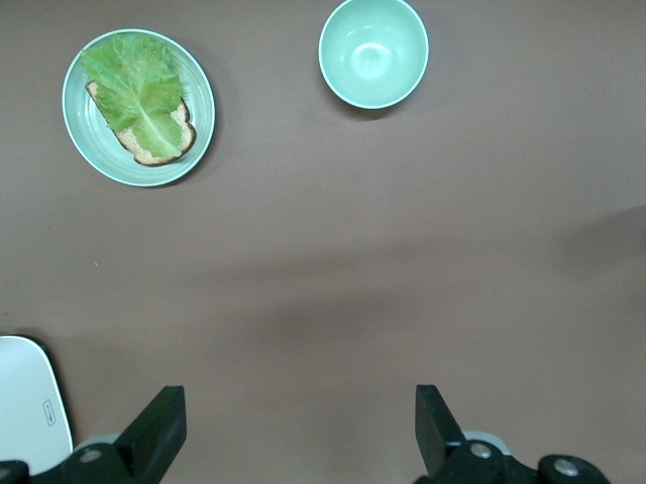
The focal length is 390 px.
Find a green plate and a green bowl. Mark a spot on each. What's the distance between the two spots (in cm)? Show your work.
Green plate: pixel (81, 130), depth ≈ 52.3 cm
Green bowl: pixel (373, 52), depth ≈ 51.5 cm
Gap in the image plane ≈ 40.6 cm
Depth gap = 52.3 − 51.5 = 0.8 cm
Straight-line distance = √(gap in the image plane² + depth gap²) = √(40.6² + 0.8²) = 40.6 cm
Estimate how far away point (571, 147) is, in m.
0.551
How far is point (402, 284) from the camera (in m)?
0.584
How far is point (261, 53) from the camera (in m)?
0.527
